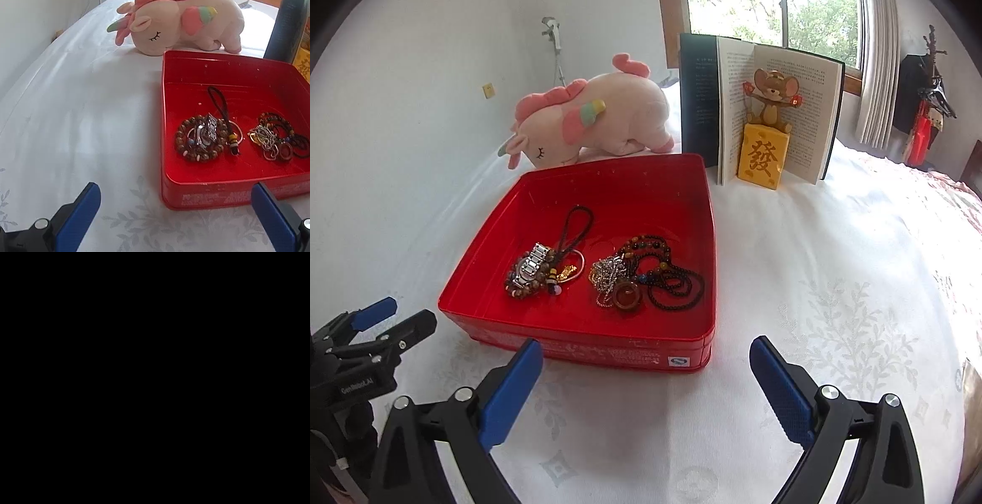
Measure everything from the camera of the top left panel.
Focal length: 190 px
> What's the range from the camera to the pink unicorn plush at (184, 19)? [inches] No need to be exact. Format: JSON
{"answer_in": 13}
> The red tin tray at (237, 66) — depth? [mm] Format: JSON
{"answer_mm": 306}
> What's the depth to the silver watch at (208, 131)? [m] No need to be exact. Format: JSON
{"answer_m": 0.23}
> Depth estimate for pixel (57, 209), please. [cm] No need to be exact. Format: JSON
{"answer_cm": 19}
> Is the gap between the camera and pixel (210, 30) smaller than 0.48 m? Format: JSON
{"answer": true}
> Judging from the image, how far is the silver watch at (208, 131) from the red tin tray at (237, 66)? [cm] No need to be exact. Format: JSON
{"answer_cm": 16}
